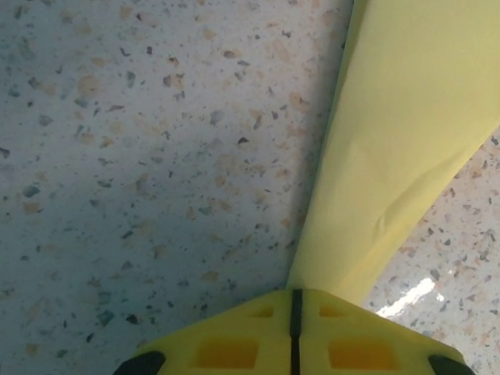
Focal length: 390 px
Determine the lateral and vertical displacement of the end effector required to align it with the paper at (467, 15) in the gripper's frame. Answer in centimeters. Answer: 4.4 centimeters right; 6.2 centimeters up
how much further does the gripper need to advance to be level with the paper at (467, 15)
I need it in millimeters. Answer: 40 millimeters
